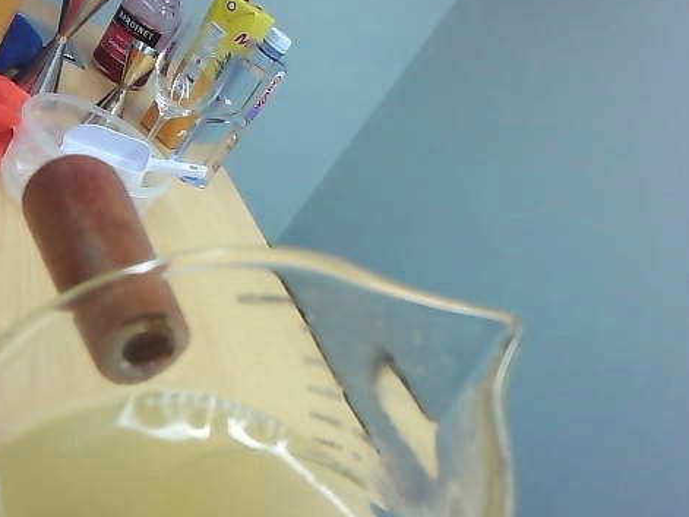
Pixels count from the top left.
### The spot at pixel 13,37 closer than the spot at pixel 474,280?
Yes.

### Estimate the camera's range to the spot at pixel 340,19. Use cm. Number only.
209

### depth of the spot at pixel 559,359
Use cm. Number only.
167

### How far away from the viewer does the spot at pixel 672,95 sit (cm)? Number only.
166

### what is distance of the spot at pixel 685,418 to the camera
Use cm. Number only.
143

### Looking at this photo, what's the depth of the spot at pixel 616,258 (cm)? Number only.
164

### How far does the spot at pixel 616,258 sit from the spot at pixel 559,359 (cm)? Number only.
28

### Give an estimate of the distance between the spot at pixel 474,280 and the spot at pixel 13,37. Use cm. Number only.
140

